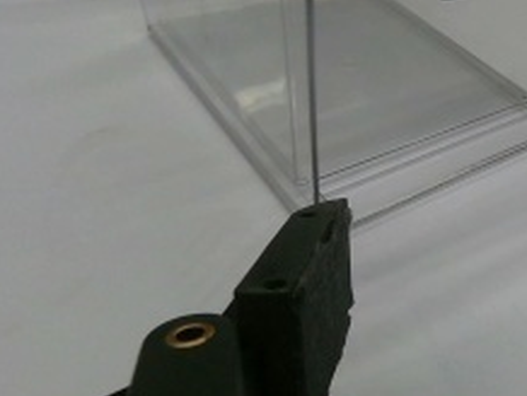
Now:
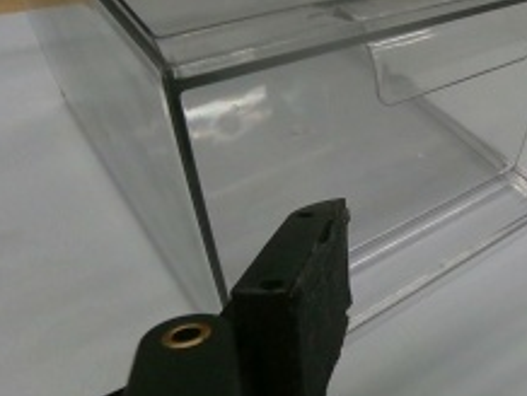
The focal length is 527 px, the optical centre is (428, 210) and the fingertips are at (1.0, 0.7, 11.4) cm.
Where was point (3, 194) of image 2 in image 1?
[104, 99]
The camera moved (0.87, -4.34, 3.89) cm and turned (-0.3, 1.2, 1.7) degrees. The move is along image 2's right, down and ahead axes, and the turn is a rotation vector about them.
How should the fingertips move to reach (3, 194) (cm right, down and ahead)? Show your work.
In image 1: (104, 99)
Lens distortion: small
Corrected for the turn = (104, 99) rotated by (0.3, -1.2, -1.7) degrees = (85, 105)
Shift in y = 105 − 194 = -89 px
Pixels from centre = 105 − 210 = -105 px
Depth = (focal length × move down − pixels from centre × move ahead) / shift = (527 × (-4.34) − (-105) × 3.89) / (-89) = (-2287.18 − (-408.45)) / (-89) = -1878.73 / (-89) = 21.1 cm
Right of the camera ≈ -17.2 cm
Down from the camera ≈ -0.7 cm
Offset = (right, down, depth) − fingertips = (-17.2, -0.7, 21.1) − (1.0, 0.7, 11.4) = (-18.2, -1.4, 9.7) cm
Between the fingers? no
